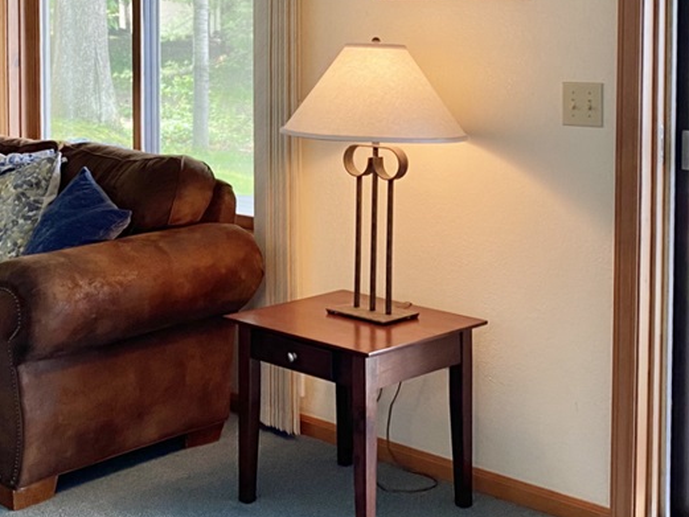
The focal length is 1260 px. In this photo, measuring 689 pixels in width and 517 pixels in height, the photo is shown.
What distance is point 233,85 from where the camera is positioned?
4.33m

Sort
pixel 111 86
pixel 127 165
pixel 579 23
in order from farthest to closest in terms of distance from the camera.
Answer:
pixel 111 86 > pixel 127 165 > pixel 579 23

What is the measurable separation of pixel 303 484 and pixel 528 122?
3.92 feet

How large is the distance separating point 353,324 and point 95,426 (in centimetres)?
79

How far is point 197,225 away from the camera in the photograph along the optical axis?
390 centimetres

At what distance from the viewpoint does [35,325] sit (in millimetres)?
3248

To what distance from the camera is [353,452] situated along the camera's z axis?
11.1 ft

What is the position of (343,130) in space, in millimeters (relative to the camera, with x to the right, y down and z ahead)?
(-4, -336, 3313)

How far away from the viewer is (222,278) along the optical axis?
376cm

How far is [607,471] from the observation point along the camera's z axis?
3.45m

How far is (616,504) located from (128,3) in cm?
251

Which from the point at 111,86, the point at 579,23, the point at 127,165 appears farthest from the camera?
the point at 111,86

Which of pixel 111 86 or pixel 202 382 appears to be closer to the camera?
pixel 202 382

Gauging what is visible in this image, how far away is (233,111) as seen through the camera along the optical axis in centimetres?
434

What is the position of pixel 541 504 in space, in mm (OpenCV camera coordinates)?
(521, 657, 3571)

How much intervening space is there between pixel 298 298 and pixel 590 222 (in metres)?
1.04

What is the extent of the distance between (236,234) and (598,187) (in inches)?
44.2

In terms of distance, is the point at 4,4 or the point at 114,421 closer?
the point at 114,421

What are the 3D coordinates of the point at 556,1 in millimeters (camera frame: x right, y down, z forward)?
(554, -678, 3380)

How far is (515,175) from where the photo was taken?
3524 mm

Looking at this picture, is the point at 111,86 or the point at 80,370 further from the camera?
the point at 111,86

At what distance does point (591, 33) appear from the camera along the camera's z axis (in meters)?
3.32

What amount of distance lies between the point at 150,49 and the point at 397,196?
1333 millimetres
